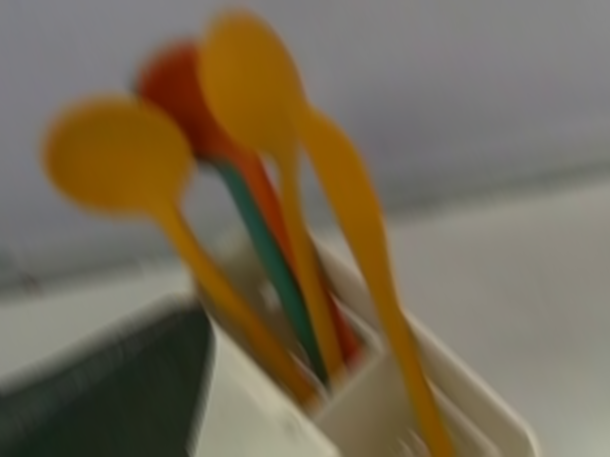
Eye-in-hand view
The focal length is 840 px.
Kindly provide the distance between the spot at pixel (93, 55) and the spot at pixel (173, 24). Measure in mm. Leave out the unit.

41

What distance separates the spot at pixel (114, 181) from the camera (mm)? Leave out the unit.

257

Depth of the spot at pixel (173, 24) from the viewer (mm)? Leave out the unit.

382

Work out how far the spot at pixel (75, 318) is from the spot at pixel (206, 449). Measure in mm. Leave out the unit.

118

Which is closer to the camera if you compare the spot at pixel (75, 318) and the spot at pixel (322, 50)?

spot at pixel (322, 50)

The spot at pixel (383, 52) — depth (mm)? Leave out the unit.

392

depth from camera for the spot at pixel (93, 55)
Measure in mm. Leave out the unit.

397

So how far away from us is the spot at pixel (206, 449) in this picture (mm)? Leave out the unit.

410

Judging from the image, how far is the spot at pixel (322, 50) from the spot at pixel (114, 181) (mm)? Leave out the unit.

163

